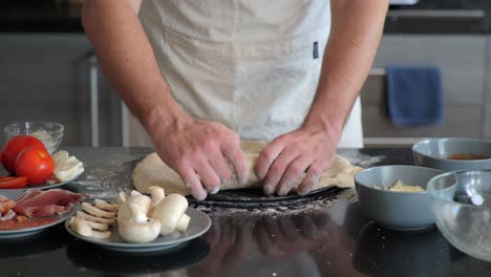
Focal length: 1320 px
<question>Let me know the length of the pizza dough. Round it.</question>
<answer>I make the pizza dough about 1 foot.</answer>
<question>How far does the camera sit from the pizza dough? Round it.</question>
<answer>It's about 7 feet away.</answer>
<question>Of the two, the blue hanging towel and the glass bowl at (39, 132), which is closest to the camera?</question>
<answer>The glass bowl.</answer>
